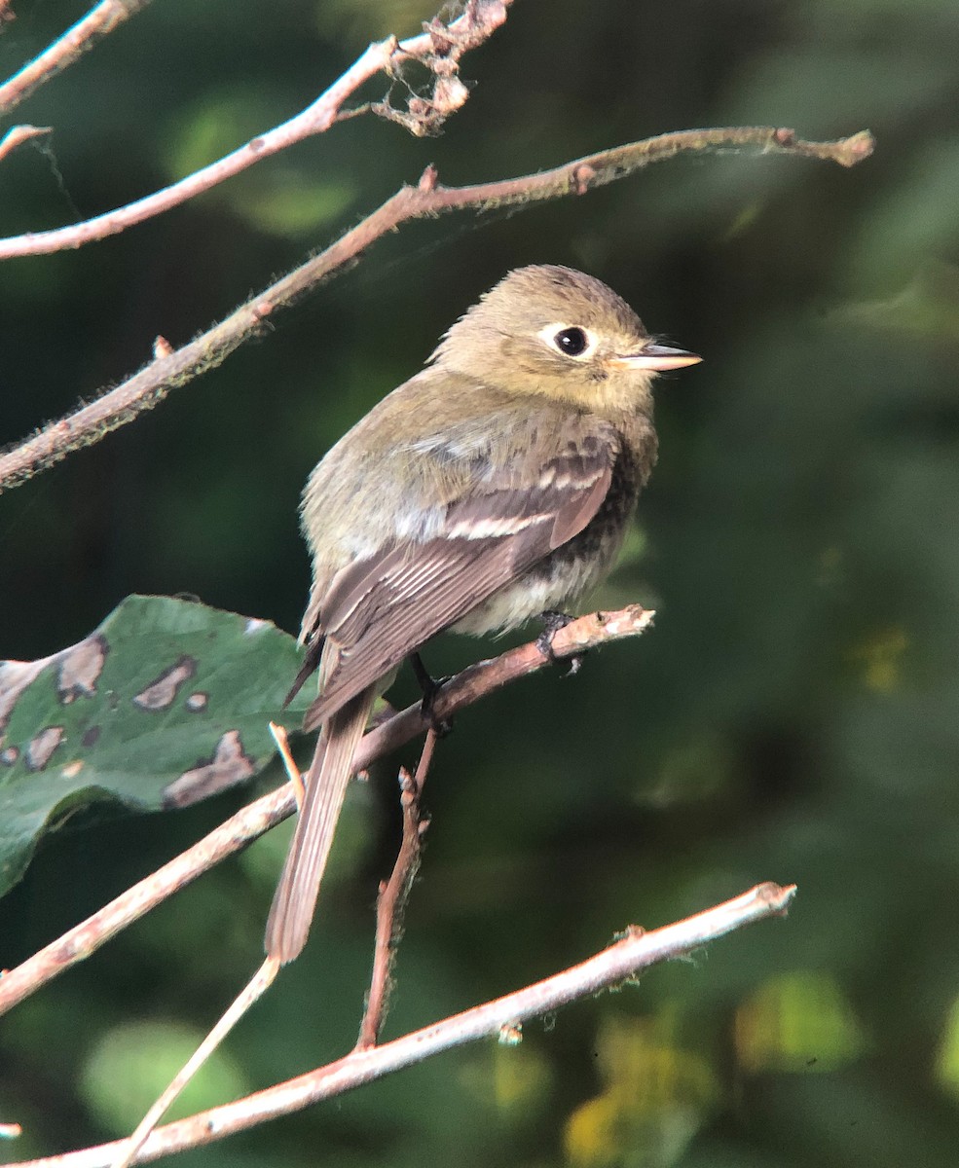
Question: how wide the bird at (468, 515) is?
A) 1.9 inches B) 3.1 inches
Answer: A

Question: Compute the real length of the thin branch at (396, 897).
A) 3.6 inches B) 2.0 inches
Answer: B

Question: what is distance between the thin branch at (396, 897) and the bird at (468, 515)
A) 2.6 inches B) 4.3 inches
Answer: A

